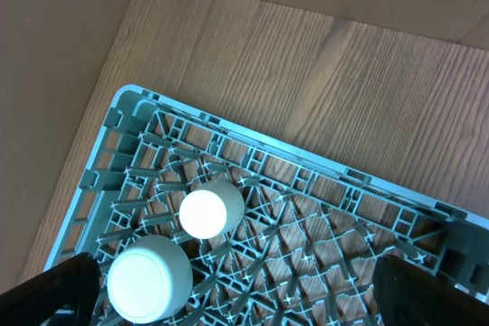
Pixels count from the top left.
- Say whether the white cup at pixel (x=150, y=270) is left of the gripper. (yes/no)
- yes
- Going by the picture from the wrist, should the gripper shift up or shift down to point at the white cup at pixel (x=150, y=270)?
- Down in the wrist-cam view.
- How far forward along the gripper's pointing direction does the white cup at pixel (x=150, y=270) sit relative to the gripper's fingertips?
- About 216 mm, forward only.
